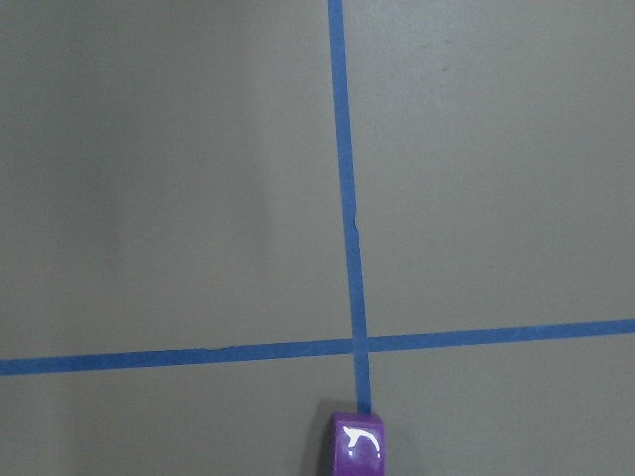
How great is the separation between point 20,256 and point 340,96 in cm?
23.8

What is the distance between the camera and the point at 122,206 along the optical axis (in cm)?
30.6

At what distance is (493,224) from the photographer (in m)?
0.324

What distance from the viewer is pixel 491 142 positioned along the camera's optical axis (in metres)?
0.328

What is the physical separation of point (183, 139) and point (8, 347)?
0.176 meters

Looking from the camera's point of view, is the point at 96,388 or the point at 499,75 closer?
the point at 96,388

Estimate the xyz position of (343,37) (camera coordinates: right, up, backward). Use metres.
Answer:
(0.018, 0.143, -0.324)

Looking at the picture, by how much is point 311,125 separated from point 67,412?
0.247 metres

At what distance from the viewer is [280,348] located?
308 millimetres

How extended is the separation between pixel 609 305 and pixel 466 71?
19.5 centimetres

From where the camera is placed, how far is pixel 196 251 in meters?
0.308

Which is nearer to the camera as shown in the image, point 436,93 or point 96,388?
point 96,388

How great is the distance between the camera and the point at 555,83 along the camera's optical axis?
1.094ft

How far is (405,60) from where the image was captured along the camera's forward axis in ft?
1.071

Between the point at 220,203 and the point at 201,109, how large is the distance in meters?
0.066

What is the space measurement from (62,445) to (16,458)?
29 mm

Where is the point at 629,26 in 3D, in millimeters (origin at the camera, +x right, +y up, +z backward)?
(232, 160, -341)

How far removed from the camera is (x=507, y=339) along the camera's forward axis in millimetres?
320

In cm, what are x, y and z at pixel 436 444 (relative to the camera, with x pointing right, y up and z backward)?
(8.0, -13.8, -31.2)

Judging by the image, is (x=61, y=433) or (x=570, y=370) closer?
(x=61, y=433)

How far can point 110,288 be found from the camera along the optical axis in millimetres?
303
